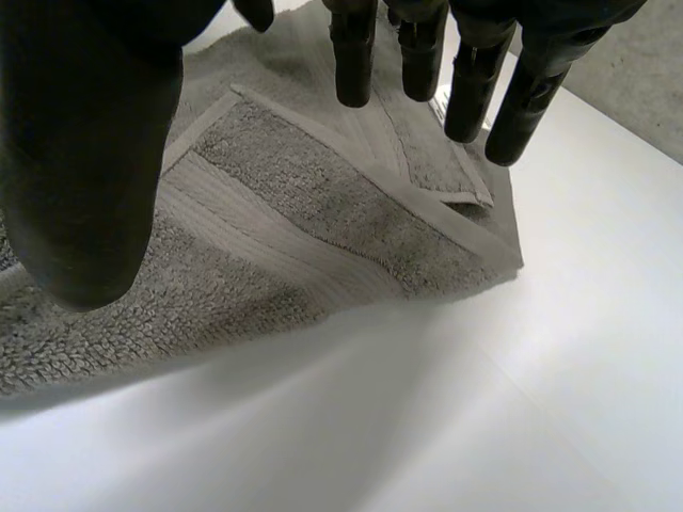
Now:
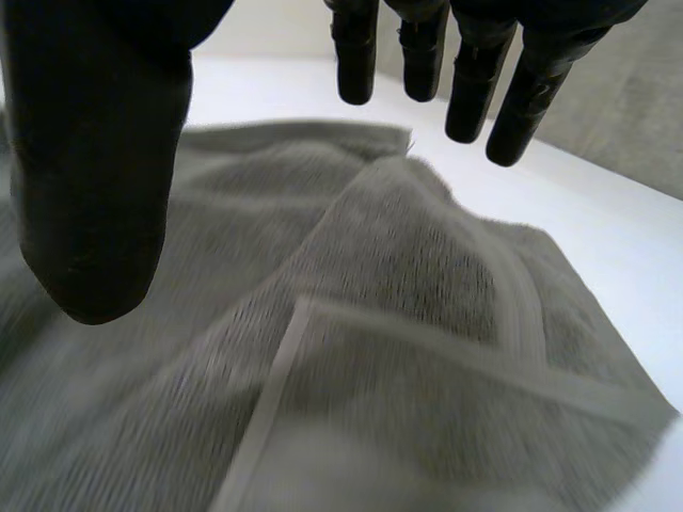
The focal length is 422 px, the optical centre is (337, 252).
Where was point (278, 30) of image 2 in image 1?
out of view
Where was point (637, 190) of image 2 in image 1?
[568, 99]
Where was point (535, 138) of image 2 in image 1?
hidden
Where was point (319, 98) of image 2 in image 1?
out of view
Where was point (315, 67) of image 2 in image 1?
out of view
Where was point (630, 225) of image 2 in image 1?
[547, 124]
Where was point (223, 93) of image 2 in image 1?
out of view
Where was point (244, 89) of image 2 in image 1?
out of view
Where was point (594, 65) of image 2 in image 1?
out of view
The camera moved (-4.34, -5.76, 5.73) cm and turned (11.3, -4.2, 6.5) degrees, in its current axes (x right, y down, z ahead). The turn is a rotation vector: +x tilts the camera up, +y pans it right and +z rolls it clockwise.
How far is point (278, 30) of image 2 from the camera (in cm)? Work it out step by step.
Same point in image 1: out of view, so can't triangulate
Estimated depth ≈ 81.6 cm
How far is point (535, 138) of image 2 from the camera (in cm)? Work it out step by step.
Same point in image 1: hidden, so can't triangulate
Estimated depth ≈ 68.0 cm
